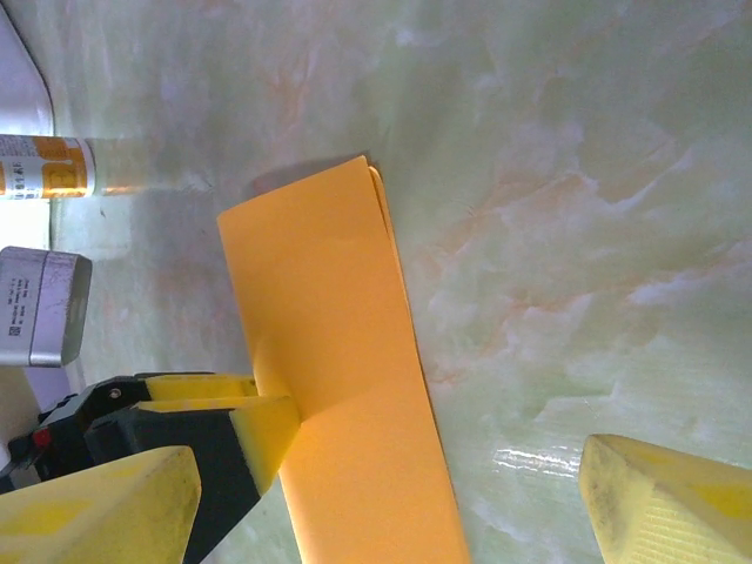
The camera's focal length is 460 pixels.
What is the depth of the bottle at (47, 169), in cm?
37.0
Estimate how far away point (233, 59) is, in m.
0.220
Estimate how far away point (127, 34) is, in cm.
29.5
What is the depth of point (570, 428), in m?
0.137
